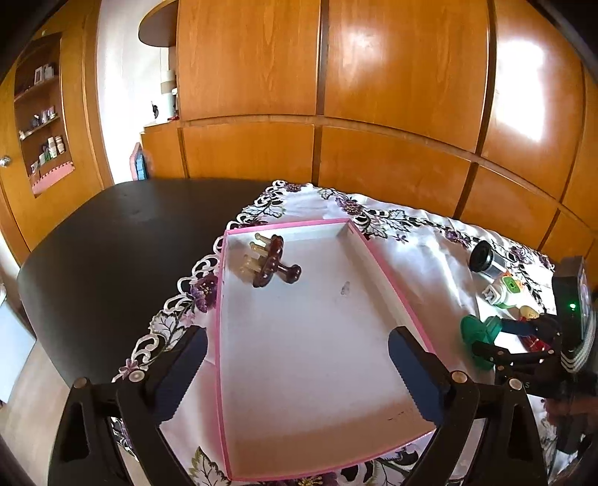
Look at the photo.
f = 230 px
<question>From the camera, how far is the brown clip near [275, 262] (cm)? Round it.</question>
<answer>It's about 24cm away.</answer>
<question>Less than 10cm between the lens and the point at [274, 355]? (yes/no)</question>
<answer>No</answer>
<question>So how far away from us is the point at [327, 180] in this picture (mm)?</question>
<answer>Maybe 537mm.</answer>
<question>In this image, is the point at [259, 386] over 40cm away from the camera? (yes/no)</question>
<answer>No</answer>
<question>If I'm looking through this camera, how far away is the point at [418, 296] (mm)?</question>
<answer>Maybe 270mm.</answer>
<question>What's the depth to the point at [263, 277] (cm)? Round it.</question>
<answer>The depth is 25cm.</answer>
